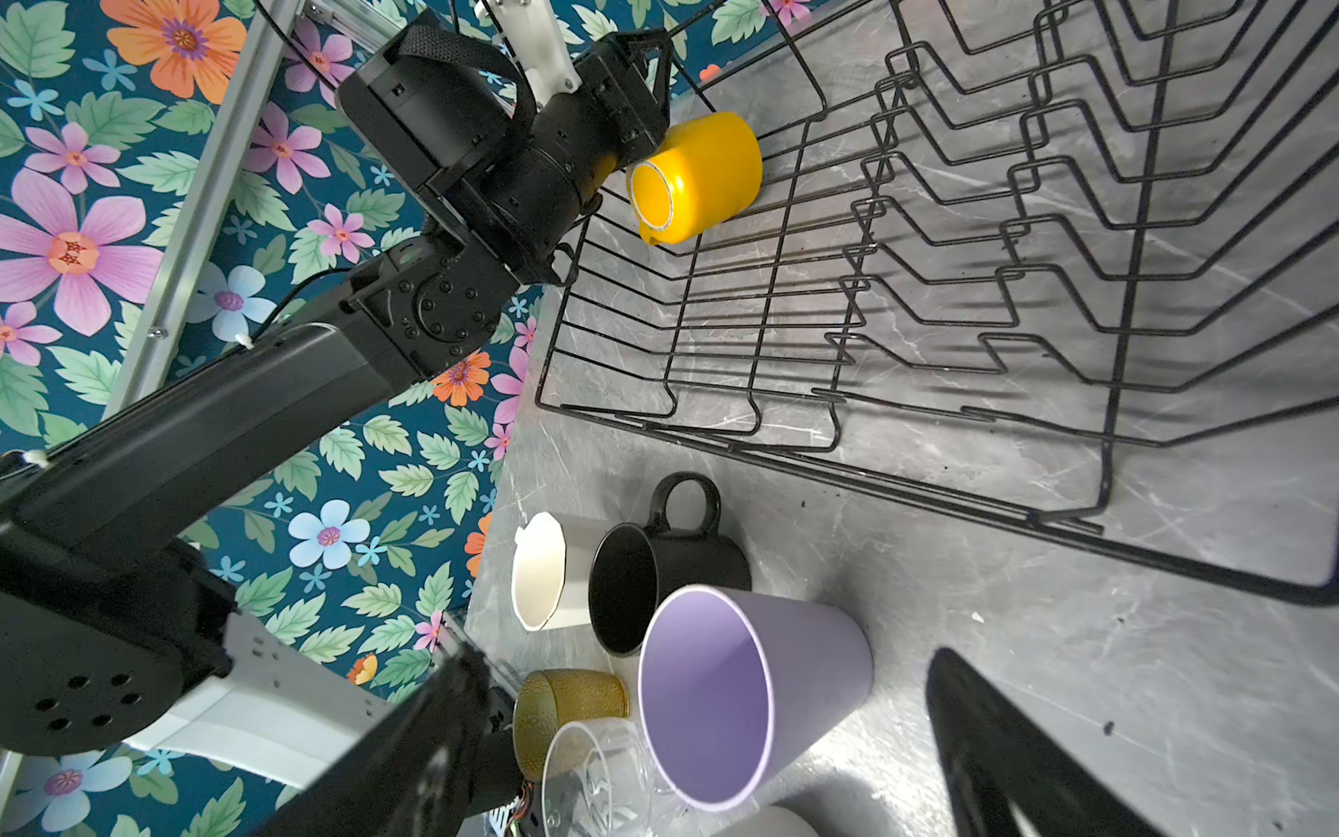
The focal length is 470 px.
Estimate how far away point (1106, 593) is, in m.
0.226
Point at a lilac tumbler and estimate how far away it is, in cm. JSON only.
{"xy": [747, 681], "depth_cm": 29.0}
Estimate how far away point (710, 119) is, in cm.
39.1
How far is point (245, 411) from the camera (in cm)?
24.5
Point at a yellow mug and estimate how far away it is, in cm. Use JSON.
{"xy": [696, 178], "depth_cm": 36.8}
